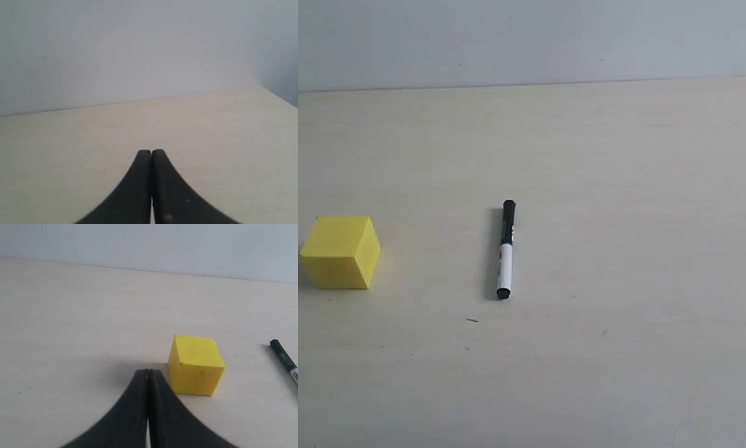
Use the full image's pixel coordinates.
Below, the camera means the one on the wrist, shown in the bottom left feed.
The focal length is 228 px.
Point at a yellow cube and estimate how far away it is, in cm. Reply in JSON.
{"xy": [195, 364], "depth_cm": 29.4}
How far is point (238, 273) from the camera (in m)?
0.71
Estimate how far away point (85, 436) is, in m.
0.06
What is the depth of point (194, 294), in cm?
59.0
